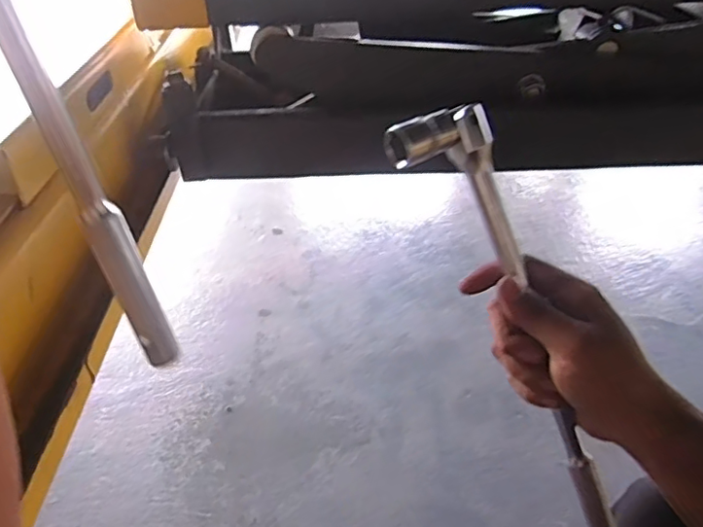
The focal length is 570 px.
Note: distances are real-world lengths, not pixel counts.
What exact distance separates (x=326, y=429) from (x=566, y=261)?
82.5 centimetres

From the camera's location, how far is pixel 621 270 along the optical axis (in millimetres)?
1531

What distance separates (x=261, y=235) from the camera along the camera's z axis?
1.716 metres

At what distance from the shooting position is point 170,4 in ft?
2.161

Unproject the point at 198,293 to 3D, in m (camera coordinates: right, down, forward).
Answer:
(-0.406, 0.079, 1.485)

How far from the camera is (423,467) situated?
3.629ft

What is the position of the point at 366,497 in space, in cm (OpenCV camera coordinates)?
(2.5, 43.1, 104.8)

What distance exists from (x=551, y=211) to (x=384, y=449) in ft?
3.251

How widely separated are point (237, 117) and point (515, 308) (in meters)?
0.455

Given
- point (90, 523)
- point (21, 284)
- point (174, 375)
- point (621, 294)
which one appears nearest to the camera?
point (21, 284)

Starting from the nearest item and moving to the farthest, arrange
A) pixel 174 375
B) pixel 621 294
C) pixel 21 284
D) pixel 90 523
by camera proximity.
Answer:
1. pixel 21 284
2. pixel 90 523
3. pixel 174 375
4. pixel 621 294

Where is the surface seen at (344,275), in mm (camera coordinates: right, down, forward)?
(-21, 34, 1571)

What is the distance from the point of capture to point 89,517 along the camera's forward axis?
985mm

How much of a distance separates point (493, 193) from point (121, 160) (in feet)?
1.526

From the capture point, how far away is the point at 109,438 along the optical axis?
3.703ft

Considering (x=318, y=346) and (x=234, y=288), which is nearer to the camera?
(x=318, y=346)

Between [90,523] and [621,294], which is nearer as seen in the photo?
[90,523]

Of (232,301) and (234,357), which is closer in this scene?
(234,357)

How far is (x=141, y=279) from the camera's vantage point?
0.925 feet

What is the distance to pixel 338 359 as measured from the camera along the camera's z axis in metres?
1.303

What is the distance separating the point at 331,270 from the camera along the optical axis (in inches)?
62.30

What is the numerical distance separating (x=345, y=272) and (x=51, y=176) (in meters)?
1.109

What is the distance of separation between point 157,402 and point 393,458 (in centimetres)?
51.6
